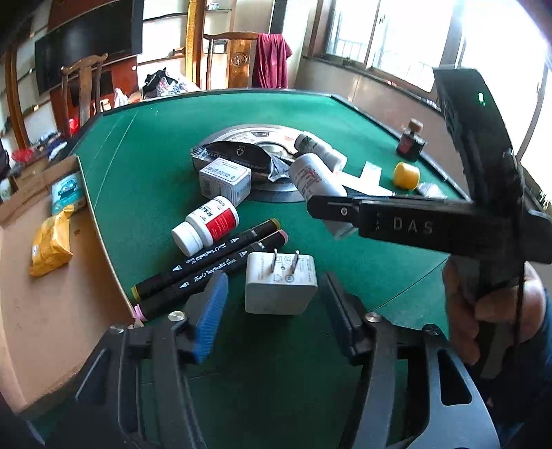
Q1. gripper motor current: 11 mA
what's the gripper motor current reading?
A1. 11 mA

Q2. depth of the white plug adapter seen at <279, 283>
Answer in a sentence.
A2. It's about 0.120 meters away.

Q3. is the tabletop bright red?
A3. no, the tabletop is green.

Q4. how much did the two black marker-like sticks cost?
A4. can't tell from a photo

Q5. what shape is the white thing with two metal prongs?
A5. it's roughly a cube with rounded edges.

